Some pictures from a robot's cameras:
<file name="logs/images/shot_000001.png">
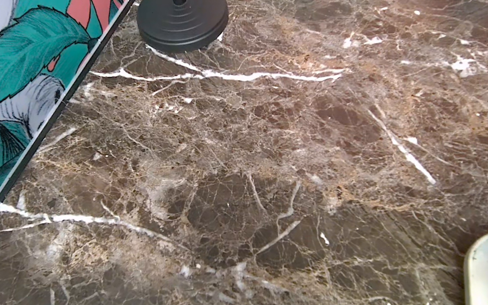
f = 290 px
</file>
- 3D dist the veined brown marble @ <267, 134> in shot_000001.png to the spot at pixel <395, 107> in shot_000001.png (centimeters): 13.1
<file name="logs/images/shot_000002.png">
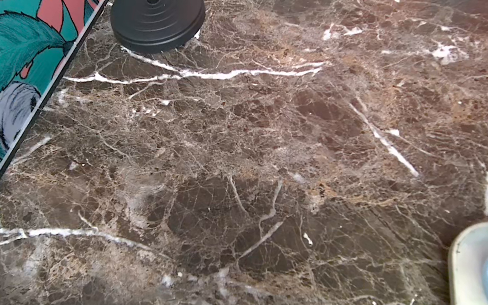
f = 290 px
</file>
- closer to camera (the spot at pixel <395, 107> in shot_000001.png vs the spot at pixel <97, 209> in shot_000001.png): spot at pixel <97, 209> in shot_000001.png
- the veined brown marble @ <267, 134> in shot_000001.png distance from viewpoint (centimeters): 29.0
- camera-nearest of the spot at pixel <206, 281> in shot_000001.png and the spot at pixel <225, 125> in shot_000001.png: spot at pixel <206, 281> in shot_000001.png
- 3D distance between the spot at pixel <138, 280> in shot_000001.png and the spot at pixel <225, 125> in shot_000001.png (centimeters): 15.3
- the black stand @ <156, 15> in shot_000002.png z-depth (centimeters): 33.1
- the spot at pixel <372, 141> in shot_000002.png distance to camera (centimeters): 27.5
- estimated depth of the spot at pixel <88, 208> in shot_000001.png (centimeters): 25.5
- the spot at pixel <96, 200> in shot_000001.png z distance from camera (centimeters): 25.8
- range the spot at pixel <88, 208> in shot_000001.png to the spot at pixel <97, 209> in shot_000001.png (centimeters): 0.9
